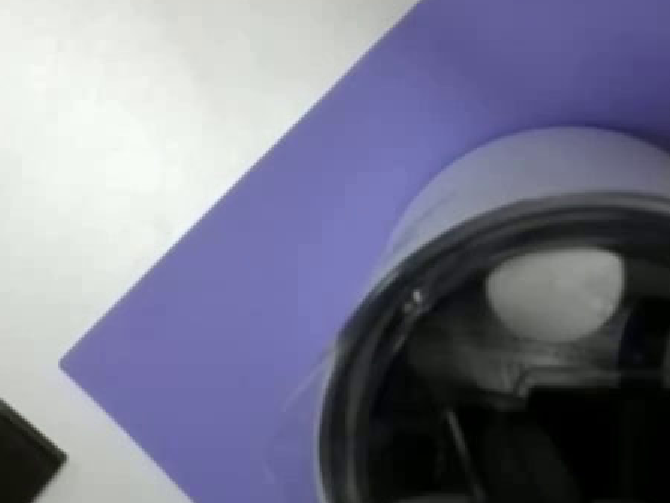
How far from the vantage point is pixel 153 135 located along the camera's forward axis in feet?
0.885

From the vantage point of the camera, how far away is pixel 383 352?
0.172m

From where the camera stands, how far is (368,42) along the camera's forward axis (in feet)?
0.848

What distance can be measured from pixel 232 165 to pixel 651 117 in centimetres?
9.8

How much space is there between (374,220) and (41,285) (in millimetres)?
88

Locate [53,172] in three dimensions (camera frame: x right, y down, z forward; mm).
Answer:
(-70, -19, 275)

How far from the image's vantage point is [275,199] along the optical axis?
0.269 m

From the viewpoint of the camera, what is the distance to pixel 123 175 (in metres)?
0.273

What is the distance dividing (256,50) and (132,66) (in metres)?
0.031

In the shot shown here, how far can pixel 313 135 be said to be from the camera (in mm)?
264

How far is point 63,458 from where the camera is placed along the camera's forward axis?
0.291 meters

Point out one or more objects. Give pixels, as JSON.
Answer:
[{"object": "cup", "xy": [522, 165]}]

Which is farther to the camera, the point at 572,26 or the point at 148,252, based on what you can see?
the point at 148,252

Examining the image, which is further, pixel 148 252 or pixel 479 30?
pixel 148 252

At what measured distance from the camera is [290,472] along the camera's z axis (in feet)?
0.928

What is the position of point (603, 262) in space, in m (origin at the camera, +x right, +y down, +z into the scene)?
(0.041, 0.002, 0.171)

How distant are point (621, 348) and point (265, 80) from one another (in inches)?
4.77

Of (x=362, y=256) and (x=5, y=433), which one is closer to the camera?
(x=362, y=256)
